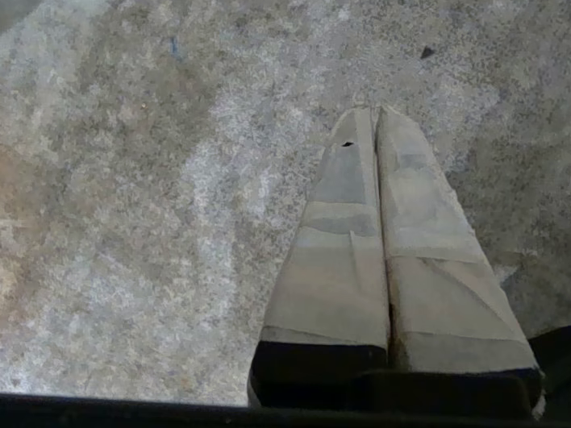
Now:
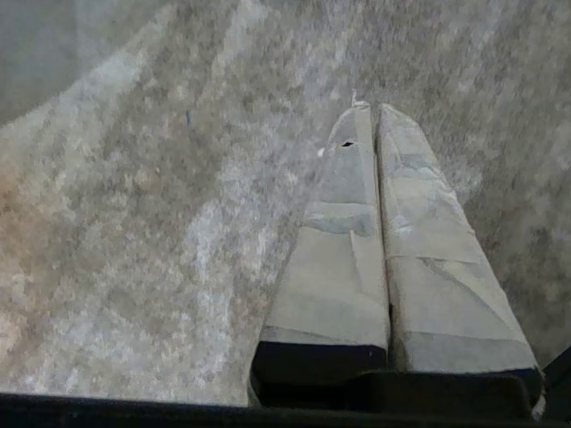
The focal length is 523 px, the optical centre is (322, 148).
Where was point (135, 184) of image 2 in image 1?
[120, 122]
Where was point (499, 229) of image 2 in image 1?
[531, 168]
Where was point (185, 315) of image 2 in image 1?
[186, 261]
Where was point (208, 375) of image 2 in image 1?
[213, 319]
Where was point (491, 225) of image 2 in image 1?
[522, 164]
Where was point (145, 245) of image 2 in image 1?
[137, 188]
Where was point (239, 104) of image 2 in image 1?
[232, 27]
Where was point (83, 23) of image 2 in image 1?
out of view
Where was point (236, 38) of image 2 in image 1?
out of view
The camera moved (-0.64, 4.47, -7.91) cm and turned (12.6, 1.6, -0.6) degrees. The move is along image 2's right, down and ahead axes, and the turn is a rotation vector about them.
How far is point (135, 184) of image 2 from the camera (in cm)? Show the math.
Same point in image 1: (120, 122)
Lens distortion: small
With the camera's turn undone = (120, 122) rotated by (-12.6, -1.6, 0.6) degrees = (100, 236)
Disparity in y = 236 - 184 = 52 px
Pixels from centre = 236 - 148 = 88 px
Depth = (focal length × move down - pixels from centre × move ahead) / disparity = (523 × 4.47 - 88 × (-7.91)) / 52 = (2337.81 - (-696.08)) / 52 = 3033.89 / 52 = 58.3 cm
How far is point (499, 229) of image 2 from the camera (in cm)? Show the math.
Same point in image 1: (531, 168)
Lens distortion: small
With the camera's turn undone = (531, 168) rotated by (-12.6, -1.6, 0.6) degrees = (520, 287)
Disparity in y = 287 - 229 = 58 px
Pixels from centre = 287 - 148 = 139 px
Depth = (focal length × move down - pixels from centre × move ahead) / disparity = (523 × 4.47 - 139 × (-7.91)) / 58 = (2337.81 - (-1099.49)) / 58 = 3437.3 / 58 = 59.3 cm
